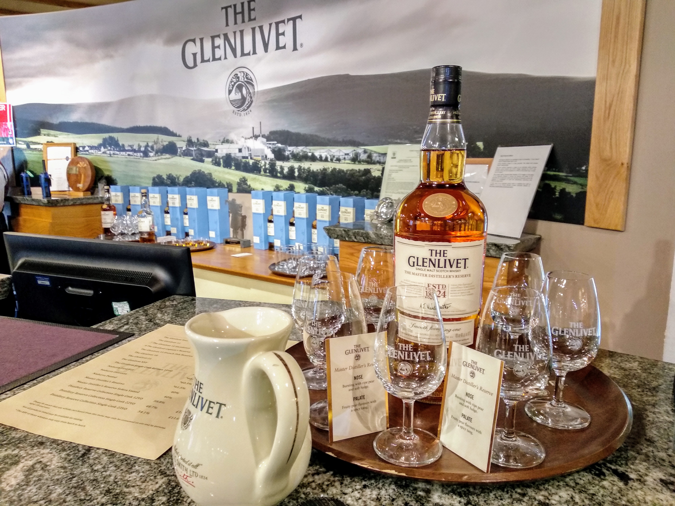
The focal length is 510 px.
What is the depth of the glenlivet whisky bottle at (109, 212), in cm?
312.7
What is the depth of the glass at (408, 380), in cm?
39.8
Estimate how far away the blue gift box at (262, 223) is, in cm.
263.1
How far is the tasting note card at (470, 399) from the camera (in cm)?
41.1
